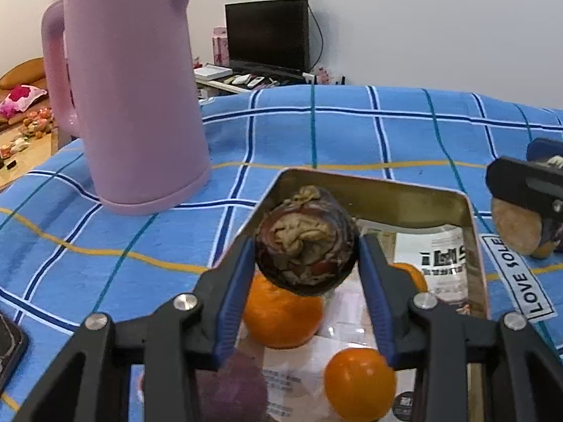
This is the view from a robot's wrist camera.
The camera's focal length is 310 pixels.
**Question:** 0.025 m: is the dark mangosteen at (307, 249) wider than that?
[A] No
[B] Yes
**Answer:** B

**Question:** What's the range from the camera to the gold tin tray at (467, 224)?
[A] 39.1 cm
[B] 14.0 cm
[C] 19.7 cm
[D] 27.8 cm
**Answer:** C

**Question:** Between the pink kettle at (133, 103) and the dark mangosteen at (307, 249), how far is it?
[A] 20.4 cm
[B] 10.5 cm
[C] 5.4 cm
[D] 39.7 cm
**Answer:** A

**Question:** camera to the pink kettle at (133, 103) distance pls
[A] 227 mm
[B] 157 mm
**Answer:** A

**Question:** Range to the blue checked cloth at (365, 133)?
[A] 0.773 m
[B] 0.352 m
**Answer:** B

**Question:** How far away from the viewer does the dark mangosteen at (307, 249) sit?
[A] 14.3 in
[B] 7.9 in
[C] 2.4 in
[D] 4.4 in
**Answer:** D

